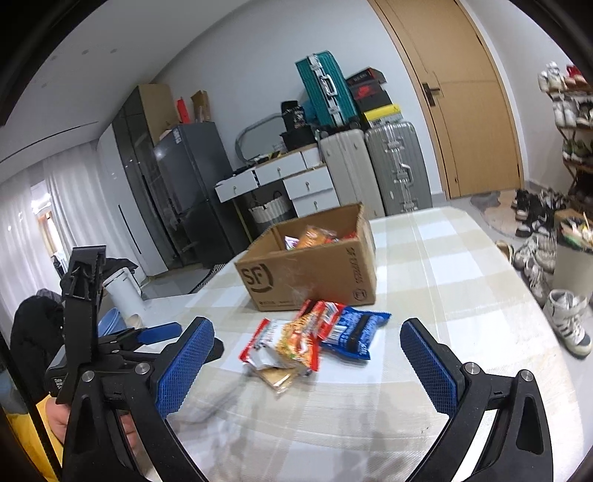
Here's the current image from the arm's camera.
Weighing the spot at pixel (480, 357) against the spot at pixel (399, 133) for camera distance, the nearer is the spot at pixel (480, 357).
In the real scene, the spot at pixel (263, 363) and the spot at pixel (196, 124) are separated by 2.60 m, point to point.
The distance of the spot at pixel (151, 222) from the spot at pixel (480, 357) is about 3.53 m.
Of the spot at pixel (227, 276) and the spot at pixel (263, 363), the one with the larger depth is the spot at pixel (227, 276).
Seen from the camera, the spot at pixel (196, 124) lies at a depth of 1.96 m.
